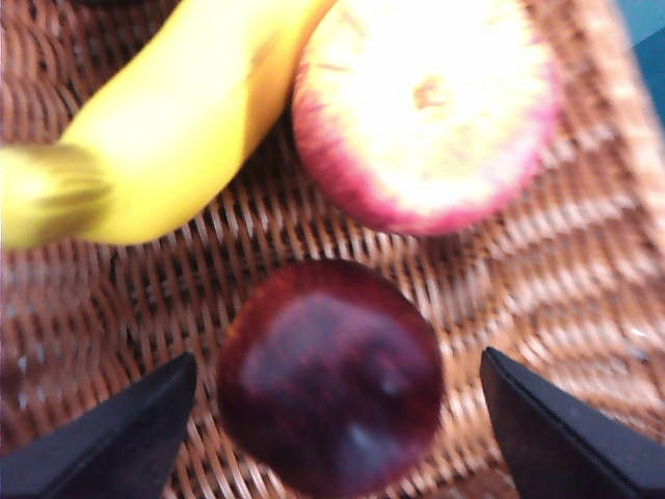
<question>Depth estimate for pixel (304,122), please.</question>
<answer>11.9 cm.</answer>
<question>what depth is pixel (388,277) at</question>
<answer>17.4 cm.</answer>
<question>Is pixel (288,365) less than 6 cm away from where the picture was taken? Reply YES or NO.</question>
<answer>NO.</answer>
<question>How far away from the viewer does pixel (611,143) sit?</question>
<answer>13.6 cm.</answer>
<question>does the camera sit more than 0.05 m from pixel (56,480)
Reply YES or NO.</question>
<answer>YES.</answer>
